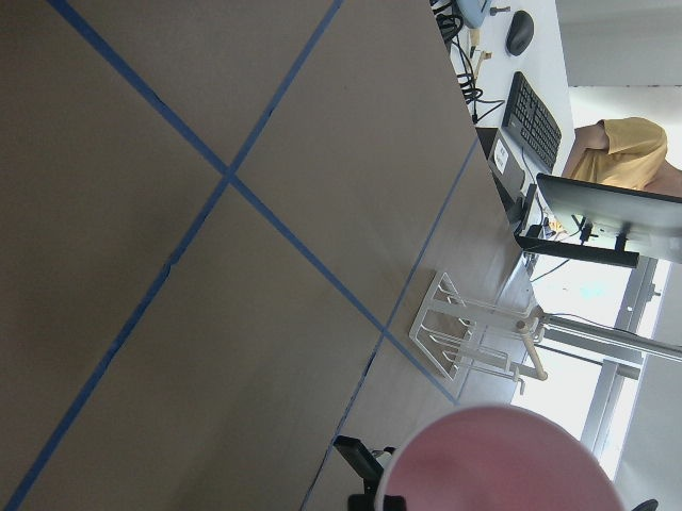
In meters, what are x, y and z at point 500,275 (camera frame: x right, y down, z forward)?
(0.362, 0.038, 1.130)

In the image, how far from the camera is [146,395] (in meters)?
0.454

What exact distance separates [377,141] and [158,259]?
0.343 metres

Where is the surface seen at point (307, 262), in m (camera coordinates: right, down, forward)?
(-0.041, 0.005, 0.596)

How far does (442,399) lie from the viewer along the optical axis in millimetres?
1007

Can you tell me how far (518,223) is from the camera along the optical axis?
1344mm

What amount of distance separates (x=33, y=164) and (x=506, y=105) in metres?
1.119

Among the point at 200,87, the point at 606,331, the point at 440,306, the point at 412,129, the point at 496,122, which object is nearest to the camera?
the point at 200,87

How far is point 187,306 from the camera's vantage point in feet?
1.541

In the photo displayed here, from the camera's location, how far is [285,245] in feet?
1.833

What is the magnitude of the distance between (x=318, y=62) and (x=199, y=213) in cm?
21.9

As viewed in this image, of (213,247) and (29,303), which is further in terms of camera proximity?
(213,247)

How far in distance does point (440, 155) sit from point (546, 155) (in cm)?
83.5

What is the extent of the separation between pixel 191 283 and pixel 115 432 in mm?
145

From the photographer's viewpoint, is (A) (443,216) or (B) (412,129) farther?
(A) (443,216)

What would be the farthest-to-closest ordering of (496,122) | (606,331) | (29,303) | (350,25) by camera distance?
(606,331) → (496,122) → (350,25) → (29,303)

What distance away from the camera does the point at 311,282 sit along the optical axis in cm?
60.9

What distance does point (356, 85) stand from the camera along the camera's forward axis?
60.3 centimetres

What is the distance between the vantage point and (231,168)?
48.0cm

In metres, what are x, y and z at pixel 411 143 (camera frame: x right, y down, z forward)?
(0.103, -0.169, 0.726)

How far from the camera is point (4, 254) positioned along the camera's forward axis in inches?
13.46

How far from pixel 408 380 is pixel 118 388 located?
0.548 meters

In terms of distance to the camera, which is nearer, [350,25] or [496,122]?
[350,25]
